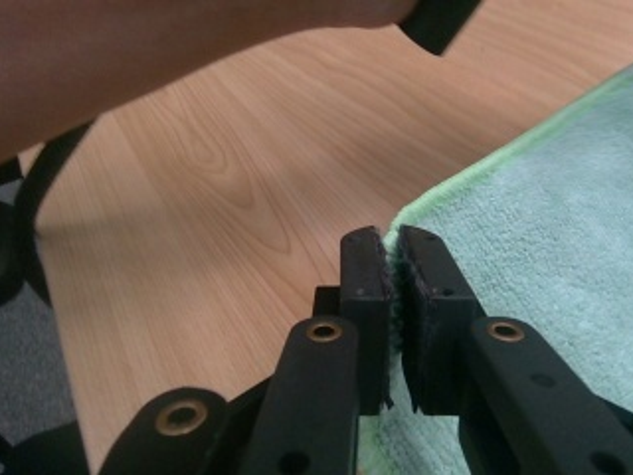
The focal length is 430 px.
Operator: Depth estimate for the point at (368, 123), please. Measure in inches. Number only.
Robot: 10.3
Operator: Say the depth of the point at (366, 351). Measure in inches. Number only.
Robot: 3.0
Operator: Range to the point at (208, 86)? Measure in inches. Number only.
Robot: 12.6
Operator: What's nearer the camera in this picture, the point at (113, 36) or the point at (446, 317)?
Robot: point at (446, 317)
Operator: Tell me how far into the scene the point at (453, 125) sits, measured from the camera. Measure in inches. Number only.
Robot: 9.7
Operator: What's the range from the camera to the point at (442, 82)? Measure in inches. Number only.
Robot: 11.1
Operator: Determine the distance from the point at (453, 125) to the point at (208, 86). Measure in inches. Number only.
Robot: 7.1
